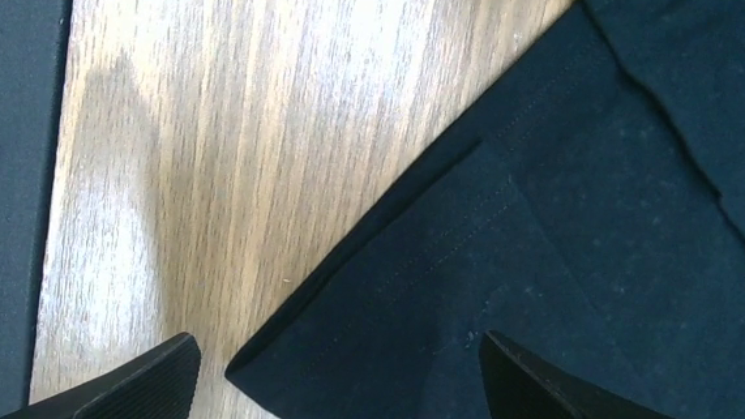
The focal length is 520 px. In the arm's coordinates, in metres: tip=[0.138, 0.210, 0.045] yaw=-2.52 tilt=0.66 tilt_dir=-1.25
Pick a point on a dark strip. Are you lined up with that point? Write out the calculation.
Dark strip: at (0, 155)
Spot straight below the gripper: (324, 320)
Error right in the image ≈ -0.088 m
Error up in the image ≈ 0.053 m
Image right, in the arm's axes = (cos(yaw), sin(yaw)) = (cos(-2.52), sin(-2.52)) = (-0.813, -0.582)
Image up, in the arm's axes = (-sin(yaw), cos(yaw)) = (0.582, -0.813)
Move = error right × image right + error up × image up = -0.088 × (-0.813, -0.582) + 0.053 × (0.582, -0.813) = (0.102, 0.008) m
Target = tip + move = (0.138, 0.210) + (0.102, 0.008) = (0.240, 0.218) m
Length of the move = √(0.102² + 0.008²) = 0.102 m
Lined up (within 0.02 m)? 0.102 ≥ 0.02, so no
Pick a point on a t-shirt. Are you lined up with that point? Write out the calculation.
T-shirt: at (522, 260)
Spot straight below the gripper: (324, 320)
Error right in the image ≈ 0.071 m
Error up in the image ≈ 0.015 m
Image right, in the arm's axes = (cos(yaw), sin(yaw)) = (cos(-2.52), sin(-2.52)) = (-0.813, -0.582)
Image up, in the arm's axes = (-sin(yaw), cos(yaw)) = (0.582, -0.813)
Move = error right × image right + error up × image up = 0.071 × (-0.813, -0.582) + 0.015 × (0.582, -0.813) = (-0.049, -0.054) m
Target = tip + move = (0.138, 0.210) + (-0.049, -0.054) = (0.089, 0.156) m
Length of the move = √((-0.049)² + (-0.054)²) = 0.073 m
Lined up (within 0.02 m)? 0.073 ≥ 0.02, so no
